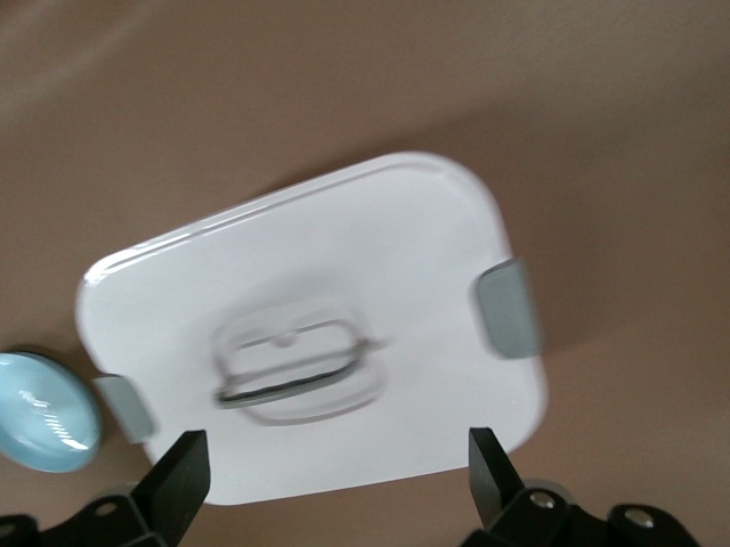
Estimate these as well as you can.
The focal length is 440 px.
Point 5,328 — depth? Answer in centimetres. ~56.8 cm.
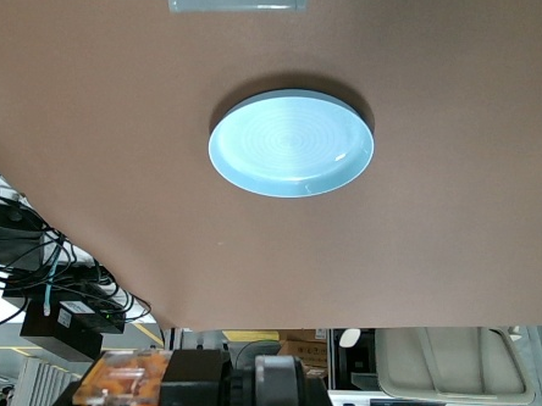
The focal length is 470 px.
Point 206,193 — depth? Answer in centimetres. ~66.3 cm.
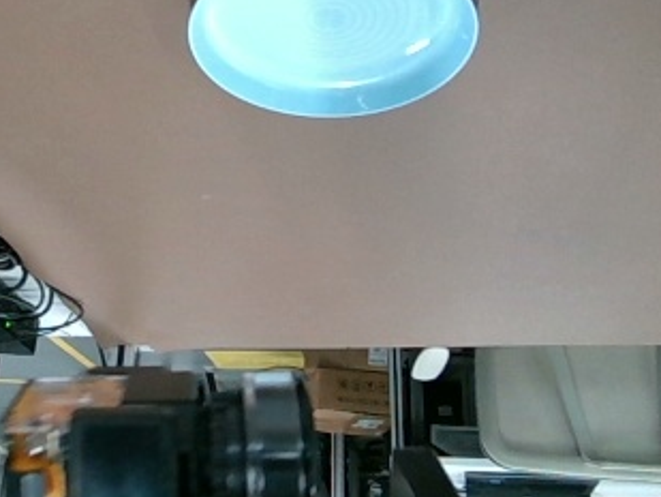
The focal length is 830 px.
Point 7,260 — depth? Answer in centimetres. ~92.8 cm.
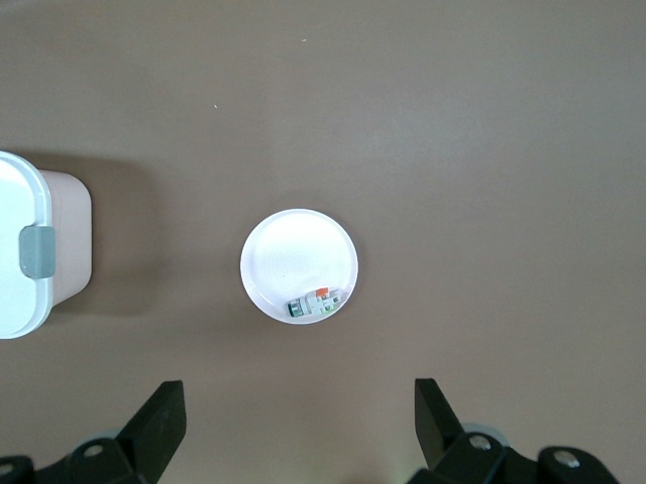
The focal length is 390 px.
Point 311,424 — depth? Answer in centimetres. ~66.5 cm.
